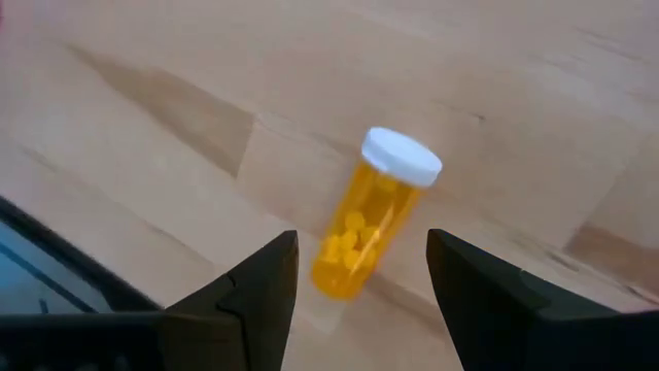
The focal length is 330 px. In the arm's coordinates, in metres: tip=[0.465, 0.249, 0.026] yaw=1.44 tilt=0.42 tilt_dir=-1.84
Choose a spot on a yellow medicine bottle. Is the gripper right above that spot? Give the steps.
Yellow medicine bottle: at (399, 168)
Spot straight below the gripper: (383, 222)
Gap right in the image ≈ 0.006 m
Gap up in the image ≈ 0.023 m
Image right, in the arm's axes = (cos(yaw), sin(yaw)) = (cos(1.44), sin(1.44)) = (0.130, 0.991)
Image up, in the arm's axes = (-sin(yaw), cos(yaw)) = (-0.991, 0.130)
Move = gap right · image right + gap up · image up = 0.006 · (0.130, 0.991) + 0.023 · (-0.991, 0.130) = (-0.022, 0.009) m
Target = tip + move = (0.465, 0.249) + (-0.022, 0.009) = (0.443, 0.258) m
Length of the move = √((-0.022)² + 0.009²) = 0.024 m
Lined up (within 0.02 m)? 0.024 ≥ 0.02, so no
